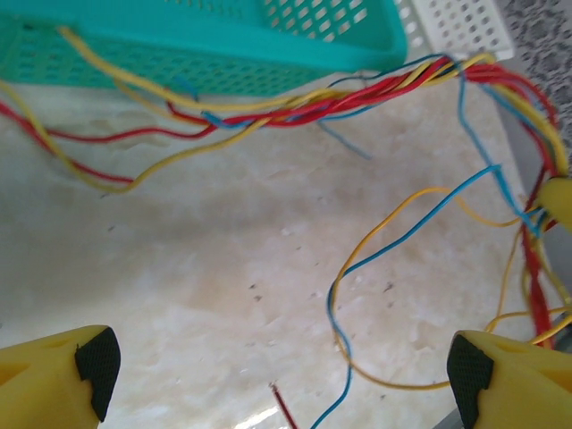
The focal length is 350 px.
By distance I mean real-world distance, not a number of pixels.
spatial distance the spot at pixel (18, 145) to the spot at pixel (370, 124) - 301 mm.
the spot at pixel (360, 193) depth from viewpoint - 330 mm.
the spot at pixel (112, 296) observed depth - 192 mm.
